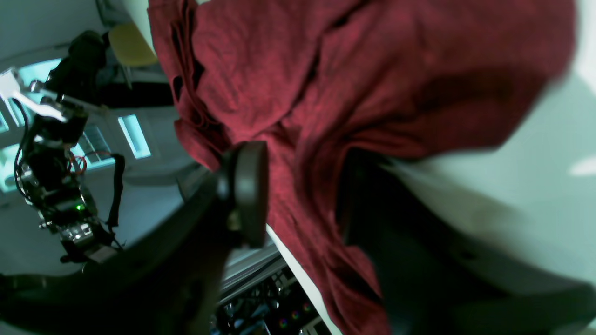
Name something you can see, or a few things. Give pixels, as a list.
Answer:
- shirt (362, 93)

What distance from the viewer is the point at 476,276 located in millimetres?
50

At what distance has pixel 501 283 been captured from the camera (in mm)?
47
